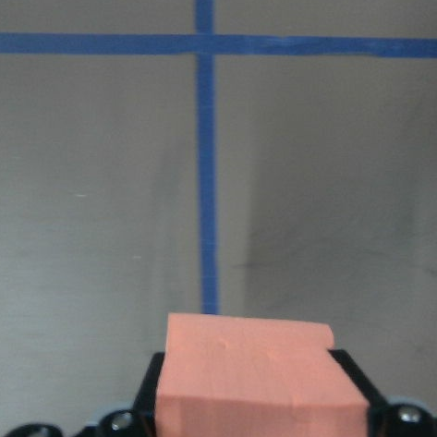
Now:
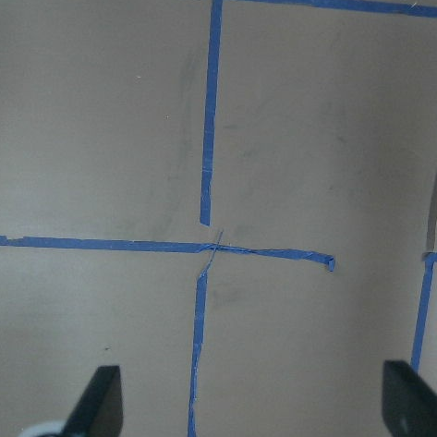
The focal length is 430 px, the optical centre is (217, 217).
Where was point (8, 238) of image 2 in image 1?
out of view
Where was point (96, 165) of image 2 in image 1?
[22, 343]
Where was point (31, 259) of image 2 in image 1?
out of view
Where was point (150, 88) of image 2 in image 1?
[101, 214]
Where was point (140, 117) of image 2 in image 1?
[89, 263]
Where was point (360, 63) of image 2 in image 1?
out of view
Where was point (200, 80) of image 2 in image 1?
[187, 195]
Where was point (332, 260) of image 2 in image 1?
out of view
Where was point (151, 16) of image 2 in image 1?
[93, 95]
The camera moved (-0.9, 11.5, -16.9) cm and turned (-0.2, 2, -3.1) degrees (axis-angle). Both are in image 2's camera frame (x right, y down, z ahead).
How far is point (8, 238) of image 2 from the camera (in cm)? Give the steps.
Same point in image 1: out of view, so can't triangulate
Depth by eye: about 41.9 cm
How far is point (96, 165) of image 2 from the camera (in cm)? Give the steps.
Same point in image 1: (22, 343)
Lens distortion: small
Corrected for the turn = (22, 343) rotated by (0.2, -2, 3.1) degrees = (-3, 332)
Shift in y = 332 - 165 = 167 px
Pixels from centre = 332 - 217 = 115 px
Depth = (focal length * move down - pixels from centre * move ahead) / shift = (430 * 11.5 - 115 * (-16.9)) / 167 = (4945 - (-1943.5)) / 167 = 6888.5 / 167 = 41.2 cm
